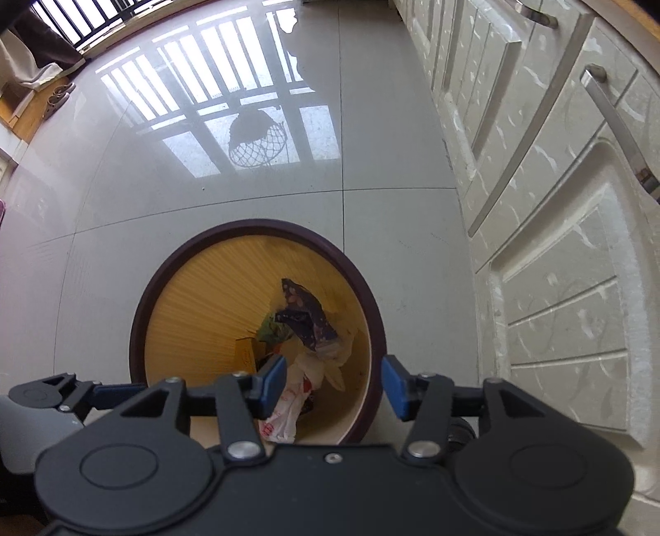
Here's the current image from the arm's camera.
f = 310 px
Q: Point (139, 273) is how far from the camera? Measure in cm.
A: 59.0 cm.
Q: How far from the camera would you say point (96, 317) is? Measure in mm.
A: About 575 mm from the camera.
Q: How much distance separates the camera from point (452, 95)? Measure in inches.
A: Somewhere near 16.4 in.
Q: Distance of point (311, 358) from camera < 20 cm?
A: no
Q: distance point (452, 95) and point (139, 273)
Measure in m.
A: That's roughly 0.724 m.
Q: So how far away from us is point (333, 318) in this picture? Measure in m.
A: Point (333, 318) sits about 0.373 m away.
